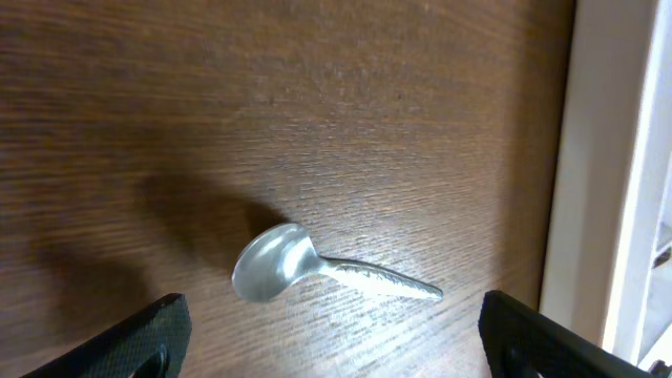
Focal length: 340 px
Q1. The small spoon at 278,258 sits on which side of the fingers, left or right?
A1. Looks like left.

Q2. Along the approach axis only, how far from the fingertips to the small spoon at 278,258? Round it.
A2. Something like 2 cm.

